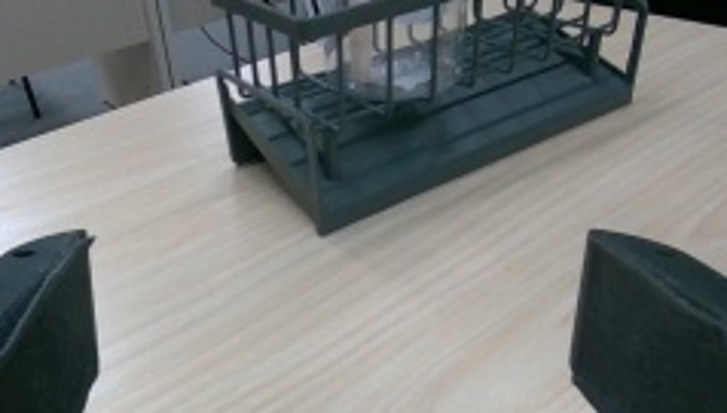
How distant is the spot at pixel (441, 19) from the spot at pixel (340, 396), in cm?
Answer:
The distance is about 17.9 centimetres.
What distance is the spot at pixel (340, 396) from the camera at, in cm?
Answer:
Approximately 23.2 centimetres.
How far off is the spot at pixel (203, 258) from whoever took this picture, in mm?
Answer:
That's 301 millimetres.
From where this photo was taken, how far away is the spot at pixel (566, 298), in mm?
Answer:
277 millimetres, roughly.
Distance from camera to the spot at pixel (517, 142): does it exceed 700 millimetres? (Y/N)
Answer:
N.
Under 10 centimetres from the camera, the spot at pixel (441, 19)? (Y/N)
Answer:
N.
